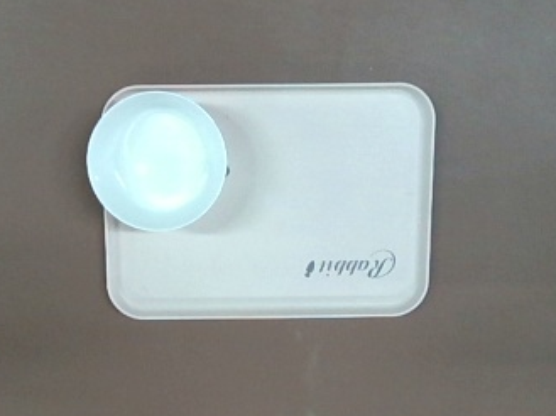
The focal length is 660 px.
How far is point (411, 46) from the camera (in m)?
0.595
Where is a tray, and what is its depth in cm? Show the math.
Pixel: (330, 215)
Edges: (269, 85), (272, 316)
Apparent size = sqrt((272 - 269)^2 + (316 - 85)^2) = 231 px
Actual size ≈ 21.9 cm
Depth = focal length * actual size / apparent size = 660 * 21.9 / 231 = 62.6 cm
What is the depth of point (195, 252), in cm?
62.4
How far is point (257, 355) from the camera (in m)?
0.641
